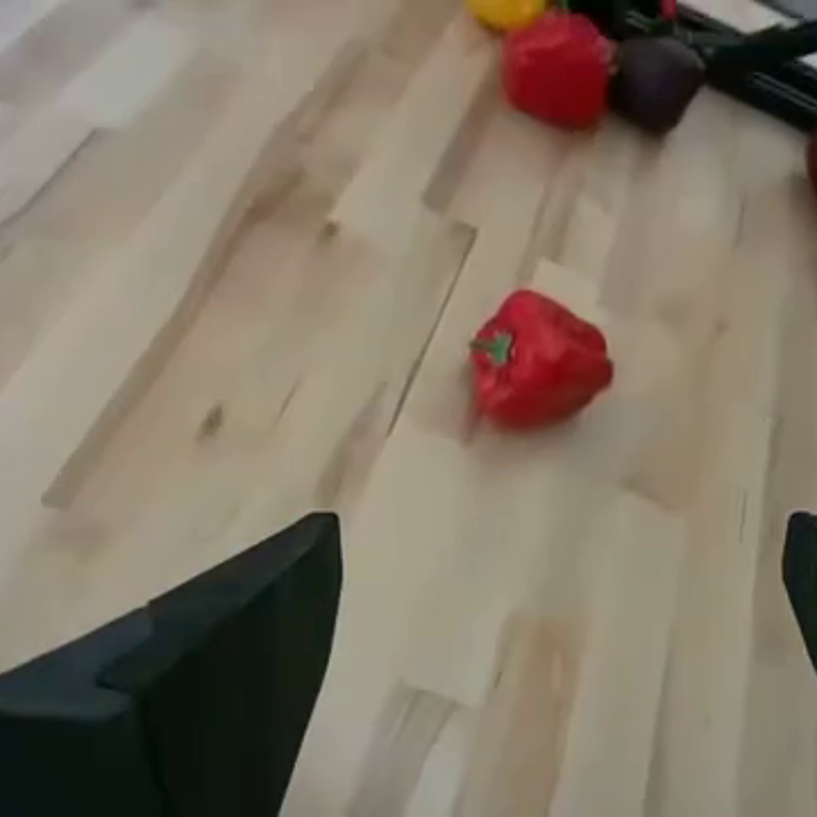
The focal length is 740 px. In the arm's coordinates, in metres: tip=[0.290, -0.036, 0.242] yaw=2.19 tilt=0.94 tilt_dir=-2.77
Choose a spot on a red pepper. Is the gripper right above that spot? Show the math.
Red pepper: at (536, 350)
Where the gripper would land: (341, 752)
Error right in the picture ≈ 0.071 m
Error up in the picture ≈ 0.190 m
Picture right, in the arm's axes = (cos(yaw), sin(yaw)) = (cos(2.19), sin(2.19)) = (-0.580, 0.814)
Picture up, in the arm's axes = (-sin(yaw), cos(yaw)) = (-0.814, -0.580)
Move = error right * picture right + error up * picture up = 0.071 * (-0.580, 0.814) + 0.190 * (-0.814, -0.580) = (-0.196, -0.052) m
Goal = tip + move = (0.290, -0.036) + (-0.196, -0.052) = (0.094, -0.088) m
Length of the move = sqrt((-0.196)^2 + (-0.052)^2) = 0.203 m
Lined up (within 0.02 m)? 0.203 >= 0.02, so no
